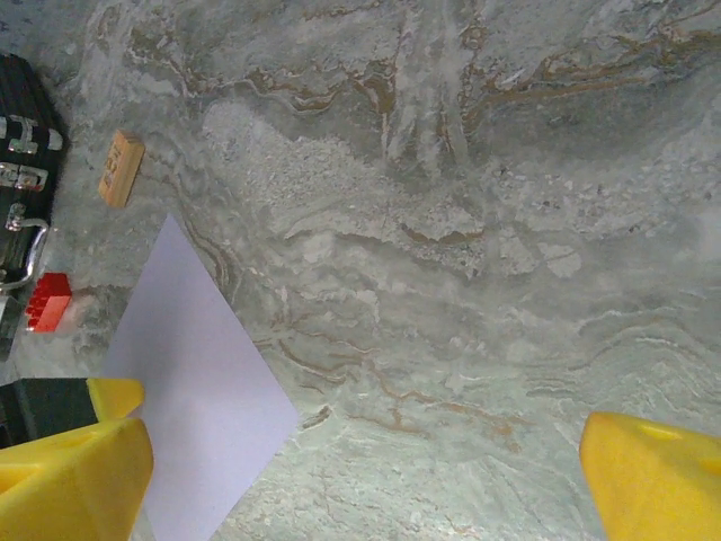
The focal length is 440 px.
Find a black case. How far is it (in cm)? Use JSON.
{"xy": [34, 141], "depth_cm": 44.5}
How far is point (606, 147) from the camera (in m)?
0.156
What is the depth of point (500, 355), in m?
0.177
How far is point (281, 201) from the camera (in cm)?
26.1
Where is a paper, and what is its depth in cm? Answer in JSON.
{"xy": [219, 416], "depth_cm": 29.3}
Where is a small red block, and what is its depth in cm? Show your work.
Position in the image: (49, 303)
Edge pixels: (35, 332), (61, 273)
Span in the image = sqrt((61 - 35)^2 + (332 - 273)^2) = 64 px
Actual span ≈ 6.9 cm
Depth = focal length * actual span / span in the image = 440 * 6.9 / 64 = 47.4 cm
